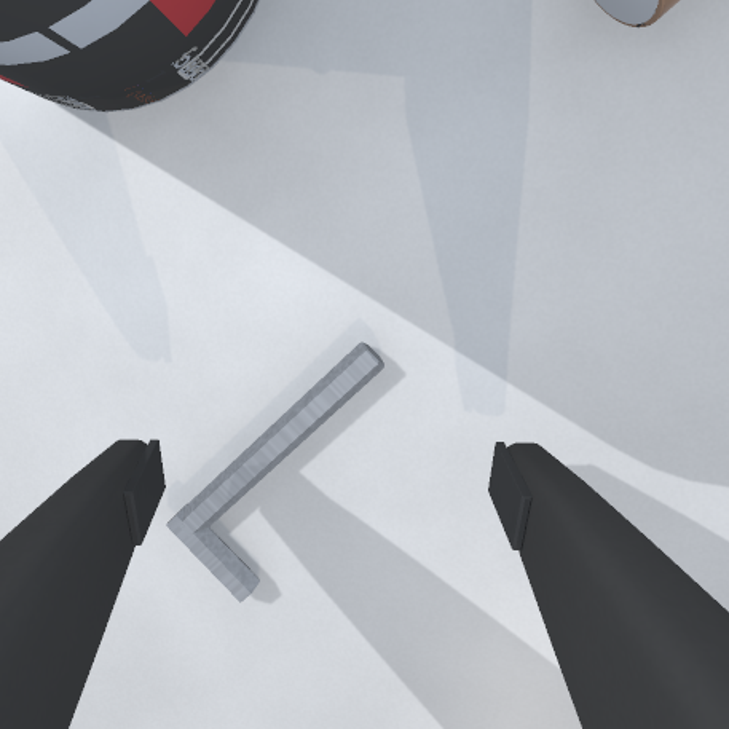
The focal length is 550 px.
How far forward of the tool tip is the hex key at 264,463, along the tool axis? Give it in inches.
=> The hex key at 264,463: 0.4 inches.
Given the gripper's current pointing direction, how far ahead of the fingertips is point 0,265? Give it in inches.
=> 1.3 inches in the pointing direction.
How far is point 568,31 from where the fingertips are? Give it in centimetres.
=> Estimated at 8.5 centimetres.
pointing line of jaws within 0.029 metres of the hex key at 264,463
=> yes
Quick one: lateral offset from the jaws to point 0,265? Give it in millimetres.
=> That's 70 millimetres left.
